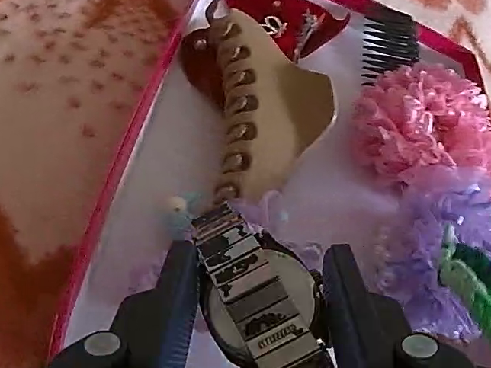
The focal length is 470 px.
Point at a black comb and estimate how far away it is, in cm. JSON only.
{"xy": [388, 41], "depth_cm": 31.6}
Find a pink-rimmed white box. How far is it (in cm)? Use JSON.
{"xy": [122, 161], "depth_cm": 18.9}
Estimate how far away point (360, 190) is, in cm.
25.5
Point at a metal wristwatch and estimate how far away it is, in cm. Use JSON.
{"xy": [258, 300], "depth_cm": 10.7}
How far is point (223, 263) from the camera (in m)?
0.116
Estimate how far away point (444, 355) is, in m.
0.074
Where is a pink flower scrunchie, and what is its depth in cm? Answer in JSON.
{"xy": [419, 116], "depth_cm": 23.8}
